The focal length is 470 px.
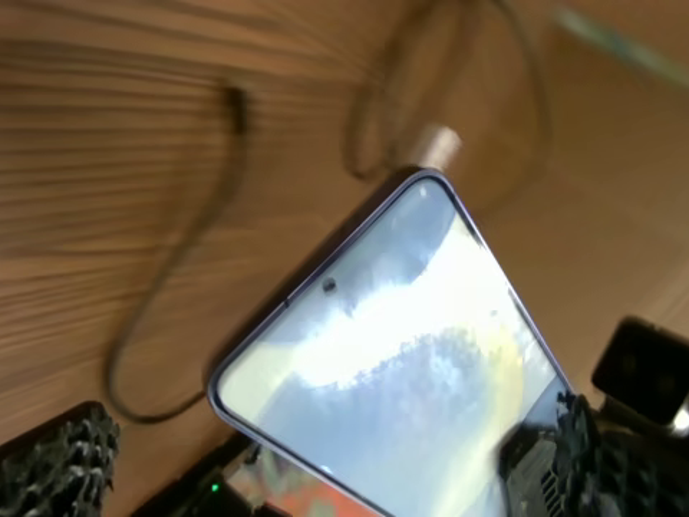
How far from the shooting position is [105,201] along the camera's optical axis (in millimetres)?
200

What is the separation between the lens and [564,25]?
85.0 centimetres

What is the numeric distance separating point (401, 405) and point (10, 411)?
20.9 centimetres

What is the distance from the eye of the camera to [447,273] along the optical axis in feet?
0.391

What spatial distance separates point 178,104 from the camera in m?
0.202

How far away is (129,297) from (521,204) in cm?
81.4

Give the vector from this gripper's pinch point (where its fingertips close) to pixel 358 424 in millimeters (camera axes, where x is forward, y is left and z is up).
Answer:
(31, -6, -11)

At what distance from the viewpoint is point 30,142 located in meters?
0.156

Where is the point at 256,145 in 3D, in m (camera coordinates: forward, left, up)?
(0.271, 0.051, 0.066)

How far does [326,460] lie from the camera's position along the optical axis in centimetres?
12.6

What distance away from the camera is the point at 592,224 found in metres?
0.871

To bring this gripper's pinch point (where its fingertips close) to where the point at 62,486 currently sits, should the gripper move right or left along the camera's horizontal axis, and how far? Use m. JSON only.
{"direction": "left", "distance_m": 0.047}

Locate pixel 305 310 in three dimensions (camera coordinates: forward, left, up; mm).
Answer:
(103, 9, -11)

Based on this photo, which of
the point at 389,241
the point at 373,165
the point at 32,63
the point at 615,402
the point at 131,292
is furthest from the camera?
the point at 373,165

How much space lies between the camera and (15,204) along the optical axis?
164 mm

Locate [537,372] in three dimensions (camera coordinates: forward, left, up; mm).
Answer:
(156, -65, -38)

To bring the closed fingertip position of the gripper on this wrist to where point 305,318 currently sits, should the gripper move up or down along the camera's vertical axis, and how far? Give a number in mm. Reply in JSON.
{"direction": "up", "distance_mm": 21}

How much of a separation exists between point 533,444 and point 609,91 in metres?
0.869

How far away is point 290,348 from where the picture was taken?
10.6 cm

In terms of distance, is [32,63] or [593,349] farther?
[593,349]

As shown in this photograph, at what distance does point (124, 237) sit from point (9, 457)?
169 mm

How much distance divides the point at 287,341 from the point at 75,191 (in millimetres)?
131

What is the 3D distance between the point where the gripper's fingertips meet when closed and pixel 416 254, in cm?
4.3

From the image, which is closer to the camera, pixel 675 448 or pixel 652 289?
pixel 675 448

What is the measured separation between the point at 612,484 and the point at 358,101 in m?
0.316

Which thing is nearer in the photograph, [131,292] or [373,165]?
[131,292]

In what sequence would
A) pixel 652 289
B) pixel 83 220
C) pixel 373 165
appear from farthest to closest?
pixel 652 289
pixel 373 165
pixel 83 220
